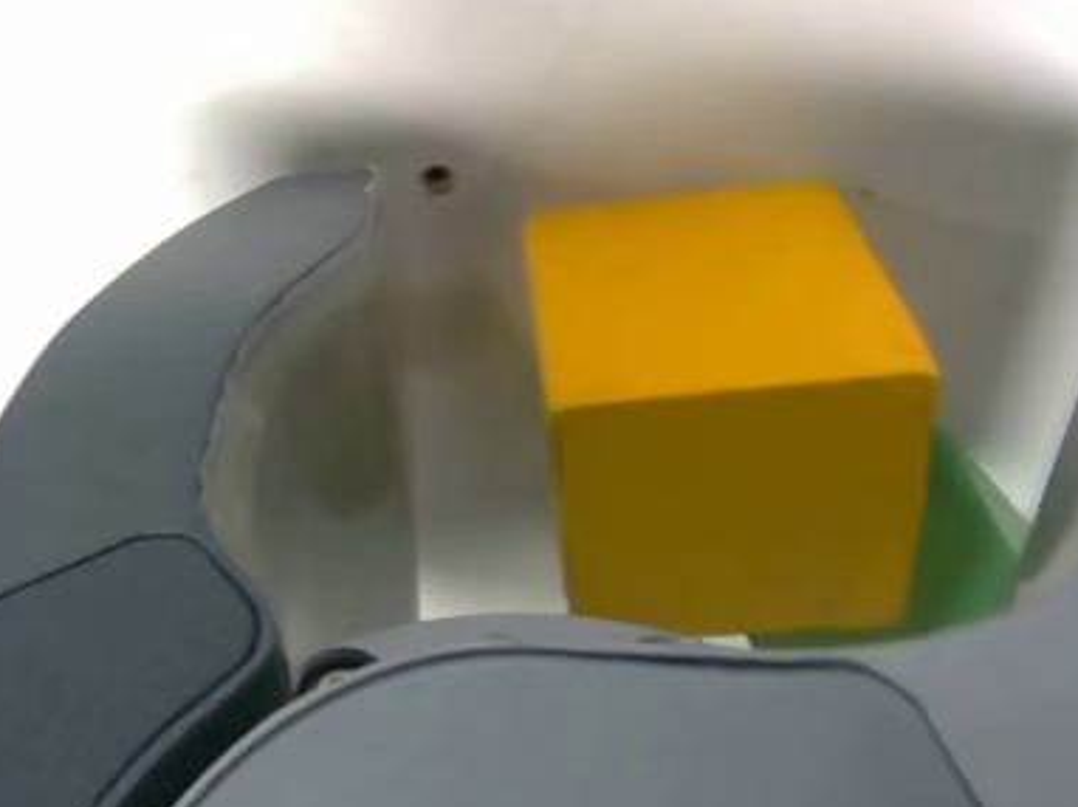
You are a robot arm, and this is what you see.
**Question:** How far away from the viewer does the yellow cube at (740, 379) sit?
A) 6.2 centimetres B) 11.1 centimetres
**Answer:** B

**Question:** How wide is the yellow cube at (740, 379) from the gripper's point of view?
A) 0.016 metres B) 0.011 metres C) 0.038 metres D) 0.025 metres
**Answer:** C

